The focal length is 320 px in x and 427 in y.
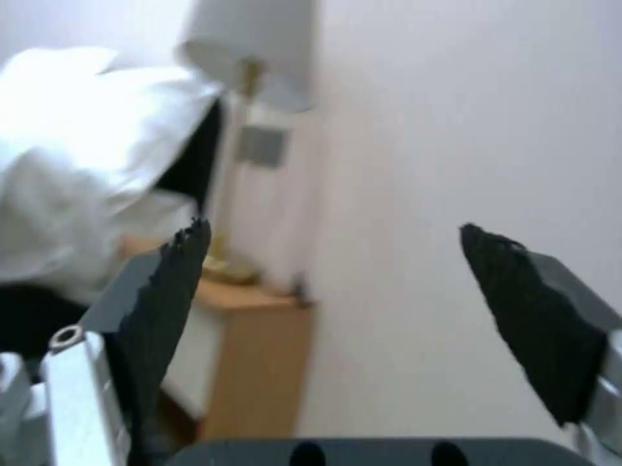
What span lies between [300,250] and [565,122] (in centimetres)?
63.7

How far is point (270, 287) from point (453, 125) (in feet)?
1.73

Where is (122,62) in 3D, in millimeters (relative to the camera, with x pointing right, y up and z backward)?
(-795, 548, -1336)

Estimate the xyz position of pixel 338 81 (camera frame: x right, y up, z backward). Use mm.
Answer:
(79, 329, -905)

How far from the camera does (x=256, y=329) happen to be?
635mm

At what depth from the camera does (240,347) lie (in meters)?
0.60

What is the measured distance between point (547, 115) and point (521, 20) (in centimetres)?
17.3

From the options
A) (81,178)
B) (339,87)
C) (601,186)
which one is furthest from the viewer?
(339,87)

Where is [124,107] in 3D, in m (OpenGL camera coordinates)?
(-0.530, 0.272, -0.900)

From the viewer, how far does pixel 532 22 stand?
0.67m

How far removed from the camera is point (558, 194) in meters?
0.61

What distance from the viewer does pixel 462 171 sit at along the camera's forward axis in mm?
705

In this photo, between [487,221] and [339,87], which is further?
[339,87]

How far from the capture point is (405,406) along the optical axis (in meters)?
0.72

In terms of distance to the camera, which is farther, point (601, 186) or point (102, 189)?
point (102, 189)

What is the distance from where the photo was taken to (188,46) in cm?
70.0

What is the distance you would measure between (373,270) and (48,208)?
69.9 centimetres

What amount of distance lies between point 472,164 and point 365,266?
0.30 metres

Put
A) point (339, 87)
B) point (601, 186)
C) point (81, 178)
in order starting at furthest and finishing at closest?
point (339, 87) > point (81, 178) > point (601, 186)

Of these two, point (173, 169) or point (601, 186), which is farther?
point (173, 169)

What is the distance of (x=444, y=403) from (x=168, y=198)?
88.9 centimetres

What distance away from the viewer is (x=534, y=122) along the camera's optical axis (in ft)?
2.10

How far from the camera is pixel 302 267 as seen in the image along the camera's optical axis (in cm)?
89.9
